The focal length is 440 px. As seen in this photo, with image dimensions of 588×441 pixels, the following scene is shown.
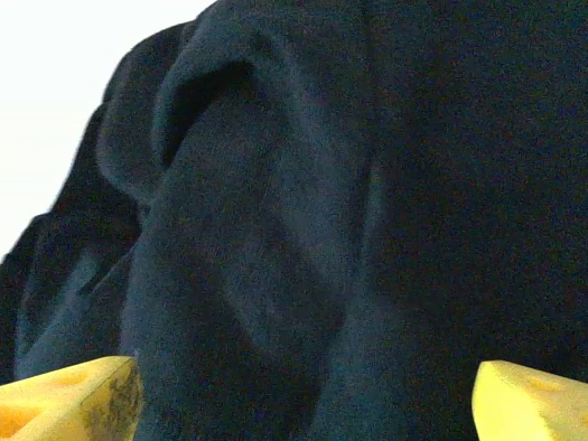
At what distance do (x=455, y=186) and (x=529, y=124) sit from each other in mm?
26

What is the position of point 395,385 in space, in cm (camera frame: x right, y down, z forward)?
(2.3, 3.8, 9.9)

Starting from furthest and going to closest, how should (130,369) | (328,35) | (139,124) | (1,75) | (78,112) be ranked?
(1,75) > (78,112) > (139,124) > (328,35) > (130,369)

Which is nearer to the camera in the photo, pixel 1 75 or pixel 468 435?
pixel 468 435

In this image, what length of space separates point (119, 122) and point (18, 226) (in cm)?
20.8

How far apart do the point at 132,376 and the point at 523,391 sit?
0.246 ft

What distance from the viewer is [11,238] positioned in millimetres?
335

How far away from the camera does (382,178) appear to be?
0.350 ft

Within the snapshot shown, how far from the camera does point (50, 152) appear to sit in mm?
334

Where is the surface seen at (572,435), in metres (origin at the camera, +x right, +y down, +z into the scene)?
(0.040, 0.031, 0.062)

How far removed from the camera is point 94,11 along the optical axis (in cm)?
34.5

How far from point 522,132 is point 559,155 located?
0.035ft

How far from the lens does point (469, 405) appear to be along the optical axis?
98 millimetres

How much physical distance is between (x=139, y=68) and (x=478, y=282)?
161mm

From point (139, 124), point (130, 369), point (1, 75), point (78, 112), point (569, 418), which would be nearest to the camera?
point (569, 418)

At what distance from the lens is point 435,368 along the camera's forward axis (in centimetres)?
9.9

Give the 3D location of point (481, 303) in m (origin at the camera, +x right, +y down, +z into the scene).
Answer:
(0.044, 0.020, 0.103)

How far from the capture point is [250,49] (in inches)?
4.85

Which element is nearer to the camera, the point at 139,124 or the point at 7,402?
the point at 7,402

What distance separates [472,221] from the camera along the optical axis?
108 mm

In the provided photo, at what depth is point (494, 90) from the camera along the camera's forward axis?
116mm

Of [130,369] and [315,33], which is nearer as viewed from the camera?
[130,369]

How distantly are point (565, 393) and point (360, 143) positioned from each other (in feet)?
0.218
